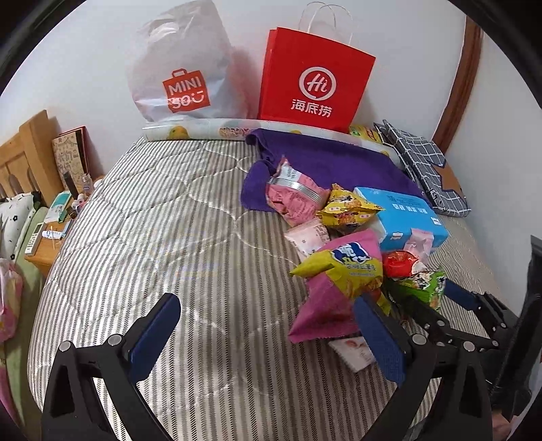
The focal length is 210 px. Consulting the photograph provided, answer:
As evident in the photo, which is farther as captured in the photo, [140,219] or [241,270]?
[140,219]

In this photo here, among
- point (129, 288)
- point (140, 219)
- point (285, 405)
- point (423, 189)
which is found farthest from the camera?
point (423, 189)

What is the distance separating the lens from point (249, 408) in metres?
0.120

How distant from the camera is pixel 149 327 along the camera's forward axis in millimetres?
73

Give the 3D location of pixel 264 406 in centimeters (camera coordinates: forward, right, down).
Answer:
(12.3, -0.3, 13.5)

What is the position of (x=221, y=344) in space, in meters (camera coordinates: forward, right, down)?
(0.154, -0.038, 0.091)

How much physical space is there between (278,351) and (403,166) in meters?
0.545

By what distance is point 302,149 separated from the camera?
40.4 centimetres

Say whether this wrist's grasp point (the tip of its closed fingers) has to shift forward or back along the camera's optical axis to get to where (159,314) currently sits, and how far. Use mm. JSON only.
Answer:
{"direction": "back", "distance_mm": 48}

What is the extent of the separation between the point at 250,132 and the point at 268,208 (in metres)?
0.192

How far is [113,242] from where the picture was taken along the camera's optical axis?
201mm

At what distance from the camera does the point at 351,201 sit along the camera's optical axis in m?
0.203

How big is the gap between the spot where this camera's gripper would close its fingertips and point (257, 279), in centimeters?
7.3

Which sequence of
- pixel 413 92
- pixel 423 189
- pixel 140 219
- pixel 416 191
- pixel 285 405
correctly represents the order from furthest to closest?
pixel 413 92
pixel 423 189
pixel 416 191
pixel 140 219
pixel 285 405

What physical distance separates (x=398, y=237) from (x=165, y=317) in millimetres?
237

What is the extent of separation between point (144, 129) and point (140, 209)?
0.771ft

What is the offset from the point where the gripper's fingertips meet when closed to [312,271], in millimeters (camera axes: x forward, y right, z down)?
(32, 36, -6)

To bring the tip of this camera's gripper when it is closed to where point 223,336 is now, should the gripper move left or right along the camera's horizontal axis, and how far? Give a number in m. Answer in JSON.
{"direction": "left", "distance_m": 0.038}

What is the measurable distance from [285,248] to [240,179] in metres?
0.143

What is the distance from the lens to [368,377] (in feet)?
0.475

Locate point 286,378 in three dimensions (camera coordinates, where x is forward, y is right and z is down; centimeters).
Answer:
(14.2, 1.5, 11.8)

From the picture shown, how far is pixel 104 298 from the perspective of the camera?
0.503 ft

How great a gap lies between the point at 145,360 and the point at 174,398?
0.094 metres

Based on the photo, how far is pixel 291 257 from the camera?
22.8cm

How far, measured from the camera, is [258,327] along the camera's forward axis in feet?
0.558

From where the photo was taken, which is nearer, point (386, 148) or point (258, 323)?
point (258, 323)

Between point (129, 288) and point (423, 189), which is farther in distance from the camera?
point (423, 189)
